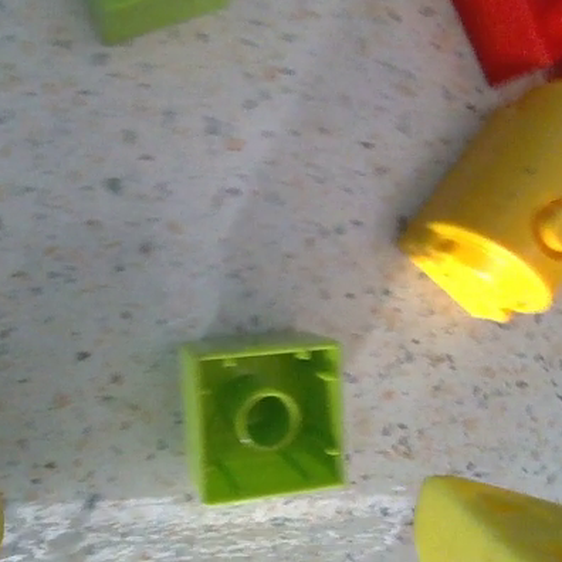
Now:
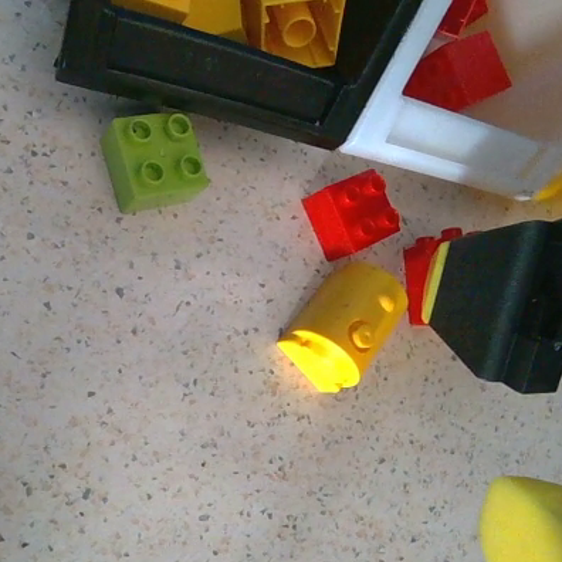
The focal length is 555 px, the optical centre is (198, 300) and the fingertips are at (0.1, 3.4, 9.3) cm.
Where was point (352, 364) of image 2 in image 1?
[536, 279]
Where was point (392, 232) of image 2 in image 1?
out of view
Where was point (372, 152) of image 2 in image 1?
out of view
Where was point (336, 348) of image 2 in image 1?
[506, 254]
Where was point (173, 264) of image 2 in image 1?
[205, 127]
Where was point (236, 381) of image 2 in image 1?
[325, 312]
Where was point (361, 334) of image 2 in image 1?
[558, 225]
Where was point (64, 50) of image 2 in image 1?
out of view
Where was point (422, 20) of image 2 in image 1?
out of view
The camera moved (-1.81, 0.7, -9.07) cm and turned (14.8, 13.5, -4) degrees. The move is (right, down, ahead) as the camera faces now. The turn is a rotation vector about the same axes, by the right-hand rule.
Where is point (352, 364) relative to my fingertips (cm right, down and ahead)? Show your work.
Same point in image 1: (536, 279)
Lens distortion: small
With the camera's turn undone = (536, 279) rotated by (-14.8, -13.5, 4) degrees = (378, 437)
Parallax in y = 437 - 364 = 73 px
Pixels from centre = 437 - 300 = 137 px
Depth = (focal length × move down - pixels from centre × move ahead) / parallax = (555 × 0.7 - 137 × (-9.07)) / 73 = (388.5 - (-1242.59)) / 73 = 1631.09 / 73 = 22.3 cm
Right of the camera = (x - centre x) × depth / focal length = (352 - 198) × 22.3 / 555 = 6.2 cm
Down from the camera = (y - centre y) × depth / focal length = (364 - 300) × 22.3 / 555 = 2.6 cm
Offset = (right, down, depth) - fingertips = (6.2, 2.6, 22.3) - (0.1, 3.4, 9.3) = (6.1, -0.8, 13.0) cm
Between the fingers? no
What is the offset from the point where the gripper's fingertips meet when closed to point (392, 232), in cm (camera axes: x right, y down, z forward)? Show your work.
Same point in image 1: out of view, so can't triangulate
Depth ≈ 24.9 cm
Right of the camera = (x - centre x) × depth / focal length = (392 - 198) × 24.9 / 555 = 8.7 cm
Down from the camera = (y - centre y) × depth / focal length = (232 - 300) × 24.9 / 555 = -3.1 cm
Offset = (right, down, depth) - fingertips = (8.7, -3.1, 24.9) - (0.1, 3.4, 9.3) = (8.6, -6.5, 15.6) cm
Between the fingers? no
